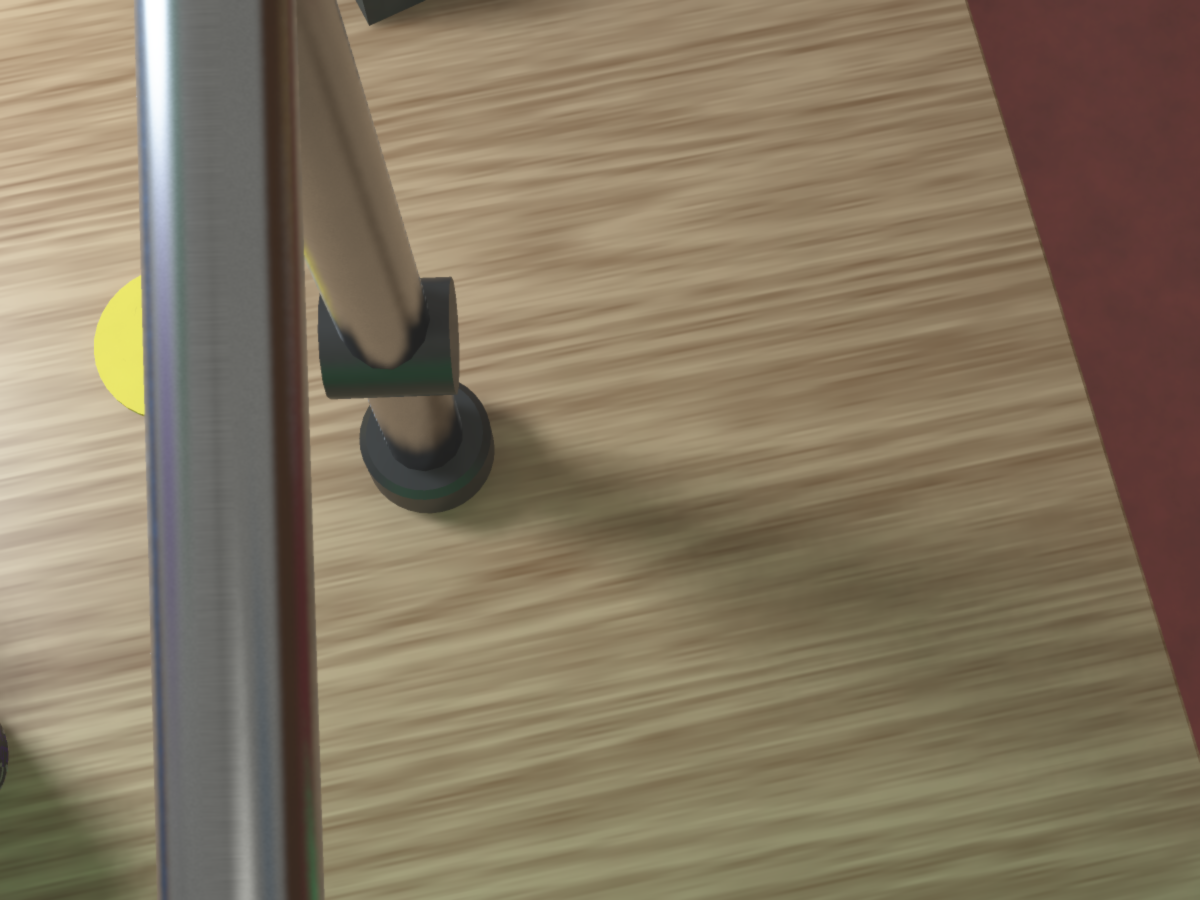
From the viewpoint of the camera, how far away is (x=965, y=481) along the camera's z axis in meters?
0.975

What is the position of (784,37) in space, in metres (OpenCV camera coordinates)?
(0.107, -0.240, 1.055)

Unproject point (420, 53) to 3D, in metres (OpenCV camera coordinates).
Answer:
(-0.104, -0.230, 1.055)

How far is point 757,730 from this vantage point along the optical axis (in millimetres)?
937

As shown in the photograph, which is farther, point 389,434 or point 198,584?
point 389,434

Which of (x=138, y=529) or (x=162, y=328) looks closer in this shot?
(x=162, y=328)

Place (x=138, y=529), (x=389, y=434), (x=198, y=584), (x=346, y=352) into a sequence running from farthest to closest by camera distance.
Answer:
(x=138, y=529) > (x=389, y=434) > (x=346, y=352) > (x=198, y=584)

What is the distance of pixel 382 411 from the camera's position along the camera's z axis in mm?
858

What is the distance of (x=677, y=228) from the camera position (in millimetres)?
1020

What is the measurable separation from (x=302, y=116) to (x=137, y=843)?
1.631 feet

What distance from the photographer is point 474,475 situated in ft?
3.106

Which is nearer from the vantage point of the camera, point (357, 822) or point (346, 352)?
point (346, 352)

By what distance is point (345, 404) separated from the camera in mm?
992

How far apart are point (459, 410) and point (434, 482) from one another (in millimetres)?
41

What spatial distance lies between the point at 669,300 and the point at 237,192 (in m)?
0.585

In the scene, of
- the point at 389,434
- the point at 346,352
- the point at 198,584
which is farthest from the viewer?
the point at 389,434

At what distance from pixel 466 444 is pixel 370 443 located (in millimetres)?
50

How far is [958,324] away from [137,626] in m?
0.472

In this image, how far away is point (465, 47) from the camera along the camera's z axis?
41.57 inches

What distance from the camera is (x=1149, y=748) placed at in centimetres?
93.2

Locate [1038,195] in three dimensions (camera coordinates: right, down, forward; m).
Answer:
(0.481, -0.279, 1.990)

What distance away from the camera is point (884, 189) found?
102.6cm

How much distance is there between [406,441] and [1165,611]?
118.1 cm
